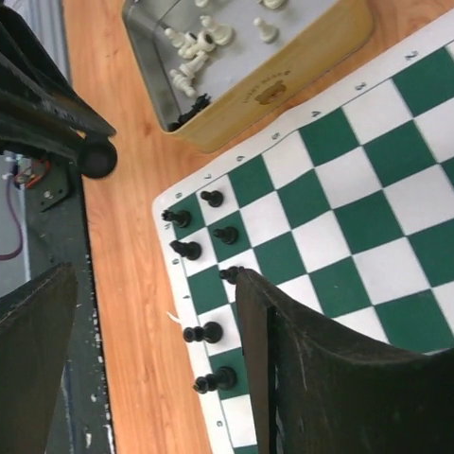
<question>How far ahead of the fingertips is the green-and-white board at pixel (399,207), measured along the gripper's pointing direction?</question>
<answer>roughly 0.106 m</answer>
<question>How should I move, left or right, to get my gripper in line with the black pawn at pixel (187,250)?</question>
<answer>right</answer>
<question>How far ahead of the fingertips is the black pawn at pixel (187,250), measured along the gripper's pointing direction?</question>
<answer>roughly 0.139 m</answer>
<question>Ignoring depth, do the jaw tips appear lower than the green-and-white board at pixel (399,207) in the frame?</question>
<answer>yes</answer>
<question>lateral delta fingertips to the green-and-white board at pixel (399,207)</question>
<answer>right by 0.163 m</answer>
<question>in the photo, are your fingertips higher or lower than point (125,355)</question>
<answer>higher</answer>
